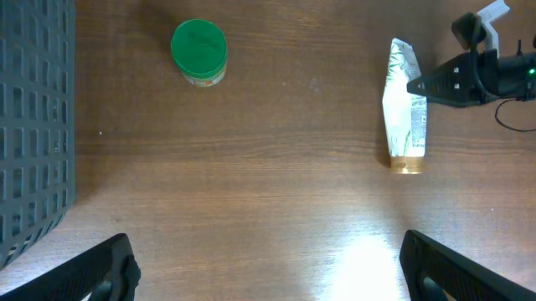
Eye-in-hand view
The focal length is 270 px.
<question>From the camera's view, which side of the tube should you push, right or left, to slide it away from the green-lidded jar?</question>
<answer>left</answer>
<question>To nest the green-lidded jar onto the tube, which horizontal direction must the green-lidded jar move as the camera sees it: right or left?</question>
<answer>right</answer>
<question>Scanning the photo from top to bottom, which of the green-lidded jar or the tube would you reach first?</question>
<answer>the green-lidded jar</answer>
